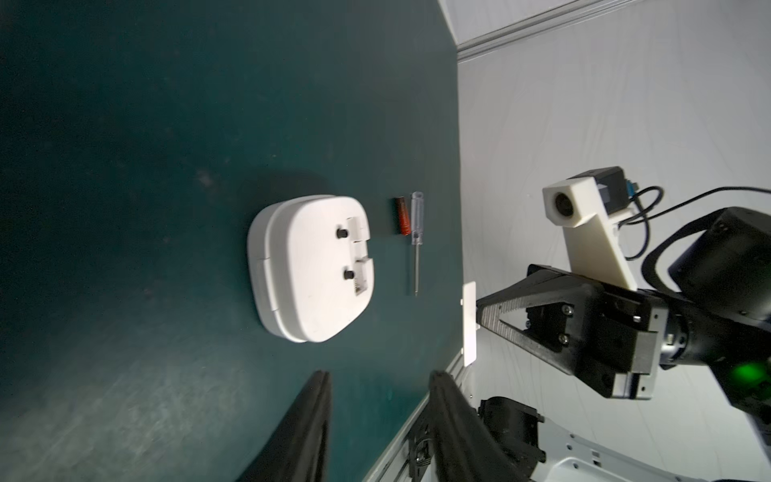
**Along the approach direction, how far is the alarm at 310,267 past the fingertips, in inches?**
approx. 3.0 inches

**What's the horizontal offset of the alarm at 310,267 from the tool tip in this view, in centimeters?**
left by 4.4 centimeters

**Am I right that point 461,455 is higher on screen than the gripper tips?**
no

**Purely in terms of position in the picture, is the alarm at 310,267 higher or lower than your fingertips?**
higher

